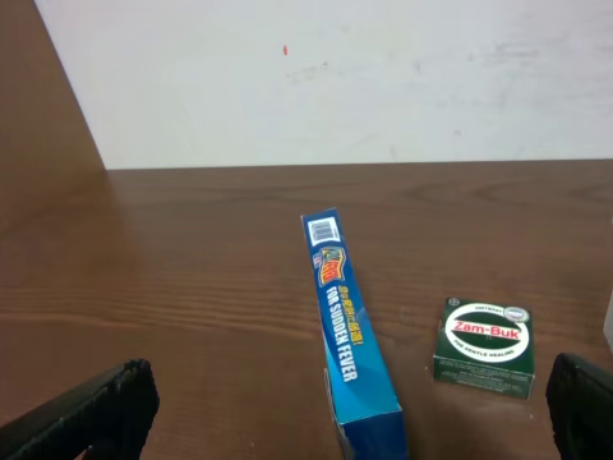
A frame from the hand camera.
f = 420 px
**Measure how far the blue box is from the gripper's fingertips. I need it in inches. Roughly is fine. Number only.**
4

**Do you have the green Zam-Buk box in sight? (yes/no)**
yes

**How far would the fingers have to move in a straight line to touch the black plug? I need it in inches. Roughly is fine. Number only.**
not found

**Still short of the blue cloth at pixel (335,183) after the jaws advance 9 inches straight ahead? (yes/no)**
blue cloth not found

